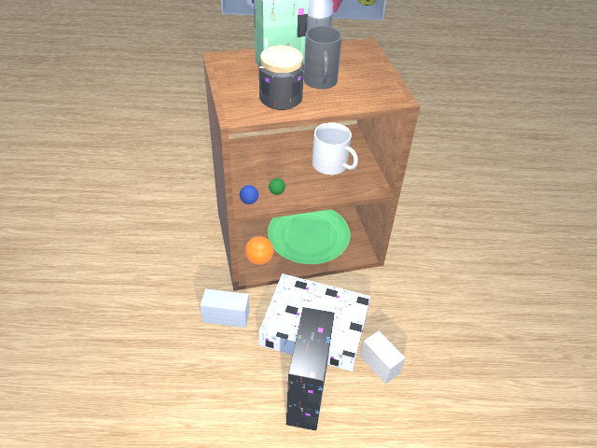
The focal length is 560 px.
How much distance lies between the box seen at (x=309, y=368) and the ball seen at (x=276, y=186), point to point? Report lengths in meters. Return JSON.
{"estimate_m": 0.42}
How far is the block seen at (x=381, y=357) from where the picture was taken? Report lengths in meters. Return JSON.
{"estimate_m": 1.20}
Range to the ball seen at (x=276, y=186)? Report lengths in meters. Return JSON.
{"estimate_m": 1.24}
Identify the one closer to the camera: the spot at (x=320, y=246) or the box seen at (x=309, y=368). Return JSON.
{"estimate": "box seen at (x=309, y=368)"}
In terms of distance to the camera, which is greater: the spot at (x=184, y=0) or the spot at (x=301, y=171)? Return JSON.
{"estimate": "spot at (x=184, y=0)"}
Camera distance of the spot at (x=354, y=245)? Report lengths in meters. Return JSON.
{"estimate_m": 1.49}
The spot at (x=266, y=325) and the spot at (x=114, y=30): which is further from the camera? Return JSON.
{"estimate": "spot at (x=114, y=30)"}
